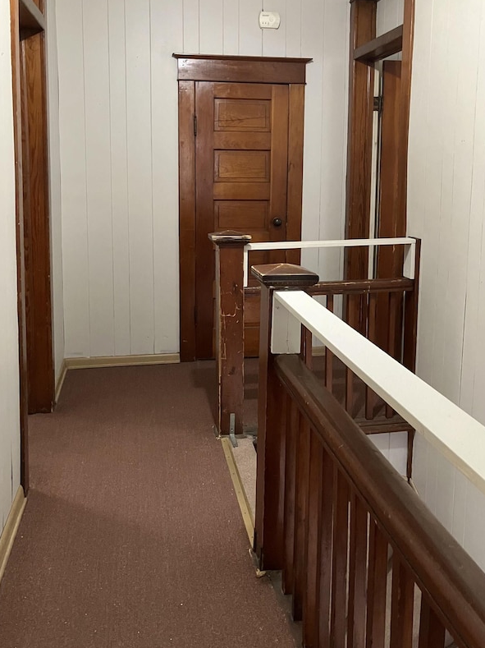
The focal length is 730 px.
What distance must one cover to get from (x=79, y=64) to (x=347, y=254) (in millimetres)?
2171

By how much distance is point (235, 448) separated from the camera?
346 centimetres

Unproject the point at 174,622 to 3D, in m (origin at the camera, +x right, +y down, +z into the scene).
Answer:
(-0.20, 0.87, 2.12)

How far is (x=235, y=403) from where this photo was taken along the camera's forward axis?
11.8 ft

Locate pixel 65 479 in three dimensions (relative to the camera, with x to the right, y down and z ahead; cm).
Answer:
(-76, 66, 310)

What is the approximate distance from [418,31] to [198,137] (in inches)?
64.6

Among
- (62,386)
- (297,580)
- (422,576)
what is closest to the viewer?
(422,576)

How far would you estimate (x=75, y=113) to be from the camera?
184 inches

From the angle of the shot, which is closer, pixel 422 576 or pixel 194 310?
pixel 422 576

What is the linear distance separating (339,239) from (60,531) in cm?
314

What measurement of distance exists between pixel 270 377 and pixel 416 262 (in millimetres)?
1859

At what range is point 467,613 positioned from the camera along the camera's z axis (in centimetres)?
93

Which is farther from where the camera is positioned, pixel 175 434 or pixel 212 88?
pixel 212 88

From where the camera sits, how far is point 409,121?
12.6 ft

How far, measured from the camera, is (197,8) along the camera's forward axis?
4.70 metres

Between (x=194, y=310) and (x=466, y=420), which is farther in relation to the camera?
(x=194, y=310)

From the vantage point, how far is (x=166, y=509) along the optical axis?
9.32 feet

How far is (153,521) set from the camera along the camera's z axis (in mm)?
2744

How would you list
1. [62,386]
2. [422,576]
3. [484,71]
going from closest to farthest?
[422,576] → [484,71] → [62,386]

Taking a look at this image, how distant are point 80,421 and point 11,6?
2041 mm

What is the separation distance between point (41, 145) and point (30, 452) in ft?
5.29

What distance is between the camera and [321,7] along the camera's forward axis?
4.85m

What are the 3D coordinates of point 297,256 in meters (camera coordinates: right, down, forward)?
(0.38, -0.47, 5.08)
